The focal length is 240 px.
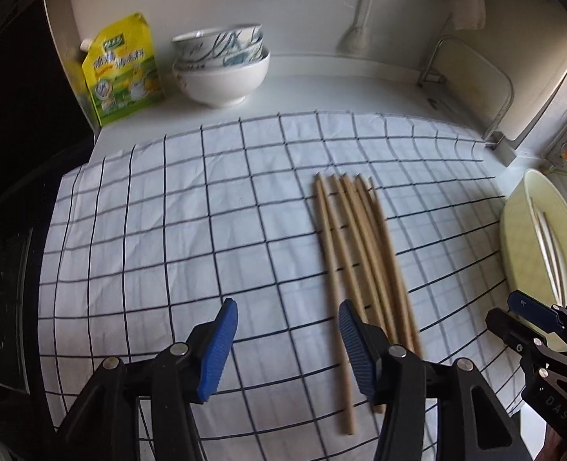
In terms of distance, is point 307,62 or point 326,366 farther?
point 307,62

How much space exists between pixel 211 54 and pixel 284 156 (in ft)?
0.507

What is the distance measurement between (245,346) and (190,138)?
0.230 meters

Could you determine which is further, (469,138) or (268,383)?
(469,138)

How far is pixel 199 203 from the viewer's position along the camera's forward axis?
229 mm

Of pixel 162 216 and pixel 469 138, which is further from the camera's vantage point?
pixel 469 138

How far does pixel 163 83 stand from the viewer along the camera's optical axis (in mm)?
307

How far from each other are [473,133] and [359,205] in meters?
0.312

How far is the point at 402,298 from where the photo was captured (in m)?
0.184

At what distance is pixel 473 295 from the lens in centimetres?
19.8

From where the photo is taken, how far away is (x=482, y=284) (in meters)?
0.204

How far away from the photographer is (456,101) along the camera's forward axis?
0.379 meters

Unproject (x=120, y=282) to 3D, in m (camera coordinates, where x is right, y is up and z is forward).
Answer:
(-0.154, -0.047, 0.185)

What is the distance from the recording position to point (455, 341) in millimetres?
174

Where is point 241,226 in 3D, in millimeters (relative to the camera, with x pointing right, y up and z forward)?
(-39, 4, 219)

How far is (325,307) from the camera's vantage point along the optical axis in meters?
0.188

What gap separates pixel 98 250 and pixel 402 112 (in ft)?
1.601

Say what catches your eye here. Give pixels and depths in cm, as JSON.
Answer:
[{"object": "white checked cloth", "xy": [152, 235], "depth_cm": 21.0}, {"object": "yellow-green pouch", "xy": [122, 70], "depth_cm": 25.2}]
